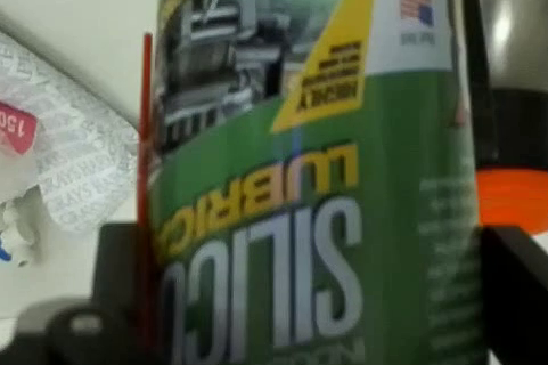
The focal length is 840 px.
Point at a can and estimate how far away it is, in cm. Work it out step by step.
Position in the image: (310, 105)
Edge pixels: (153, 140), (468, 118)
Size in pixels = √((468 − 153)² + (140 − 118)²) = 316 px
Real size ≈ 5.8 cm
Distance from the camera = focal length × real size / size in pixels = 840 × 5.8 / 316 = 15.4 cm
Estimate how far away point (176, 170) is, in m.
0.153
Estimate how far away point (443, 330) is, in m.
0.133
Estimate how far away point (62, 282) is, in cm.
77.5
